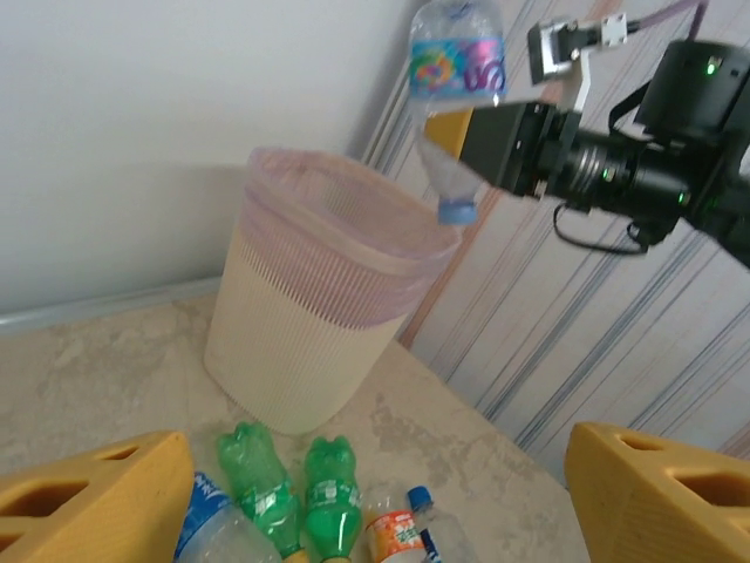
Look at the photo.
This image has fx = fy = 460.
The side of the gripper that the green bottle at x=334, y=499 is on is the left.
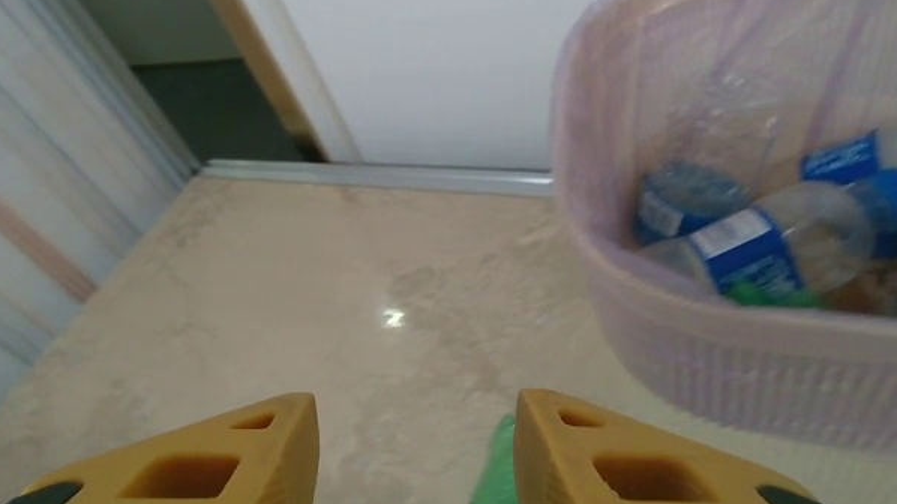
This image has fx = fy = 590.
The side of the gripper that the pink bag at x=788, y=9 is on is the right.
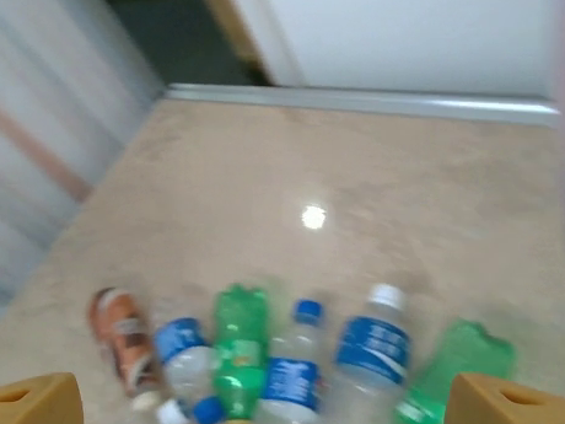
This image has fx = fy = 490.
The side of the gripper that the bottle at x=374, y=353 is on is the right.
